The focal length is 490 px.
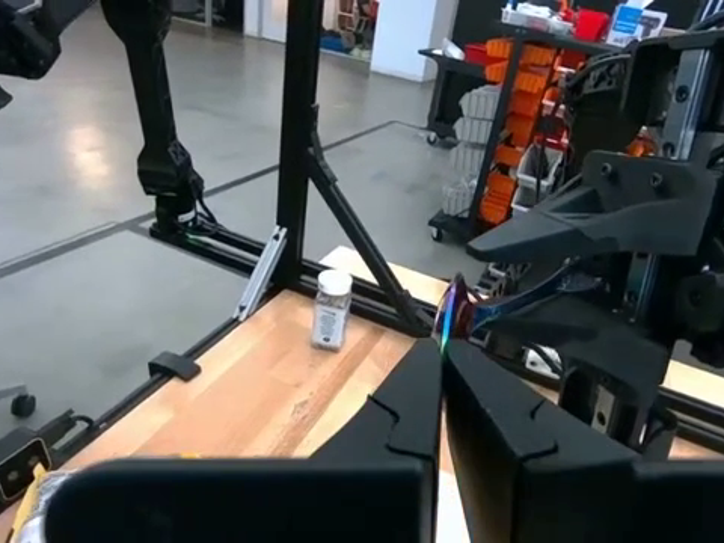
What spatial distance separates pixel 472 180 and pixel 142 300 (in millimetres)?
1836

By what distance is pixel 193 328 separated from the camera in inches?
77.94

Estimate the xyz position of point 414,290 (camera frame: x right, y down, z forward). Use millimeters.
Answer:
(90, 32, 825)

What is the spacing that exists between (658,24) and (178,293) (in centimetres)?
221.2

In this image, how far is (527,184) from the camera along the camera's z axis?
2142 millimetres

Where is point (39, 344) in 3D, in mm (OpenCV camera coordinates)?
(-1147, 262, 1793)

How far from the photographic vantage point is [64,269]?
2.211 m

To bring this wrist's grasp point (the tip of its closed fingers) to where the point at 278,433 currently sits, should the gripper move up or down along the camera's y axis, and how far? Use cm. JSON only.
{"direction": "down", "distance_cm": 16.2}

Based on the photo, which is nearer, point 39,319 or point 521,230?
point 521,230

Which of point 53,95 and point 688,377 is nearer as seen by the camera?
point 688,377

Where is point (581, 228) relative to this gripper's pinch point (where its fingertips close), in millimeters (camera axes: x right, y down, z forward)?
(60, -34, 57)

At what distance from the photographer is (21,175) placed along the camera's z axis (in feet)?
9.667

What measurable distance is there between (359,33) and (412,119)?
146.1cm

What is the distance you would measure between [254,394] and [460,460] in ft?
1.784

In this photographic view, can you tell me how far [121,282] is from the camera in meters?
2.178

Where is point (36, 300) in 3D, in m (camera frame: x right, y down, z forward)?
(-1.287, 0.117, 1.996)

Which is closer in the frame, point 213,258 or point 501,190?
point 213,258

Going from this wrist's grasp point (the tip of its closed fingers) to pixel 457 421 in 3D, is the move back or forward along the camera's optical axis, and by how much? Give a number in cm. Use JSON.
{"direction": "back", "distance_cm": 2.2}

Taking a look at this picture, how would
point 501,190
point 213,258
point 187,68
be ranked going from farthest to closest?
point 187,68 → point 501,190 → point 213,258

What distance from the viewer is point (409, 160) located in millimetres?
4155

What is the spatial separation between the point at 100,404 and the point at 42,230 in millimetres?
1302

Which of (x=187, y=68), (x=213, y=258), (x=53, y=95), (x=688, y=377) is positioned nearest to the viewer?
(x=688, y=377)

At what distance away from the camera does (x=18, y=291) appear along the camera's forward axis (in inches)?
79.85

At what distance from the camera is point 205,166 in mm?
3282

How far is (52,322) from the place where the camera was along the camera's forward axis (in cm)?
190.4

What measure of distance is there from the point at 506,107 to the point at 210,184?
5.955ft

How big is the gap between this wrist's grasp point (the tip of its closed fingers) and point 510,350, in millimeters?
615
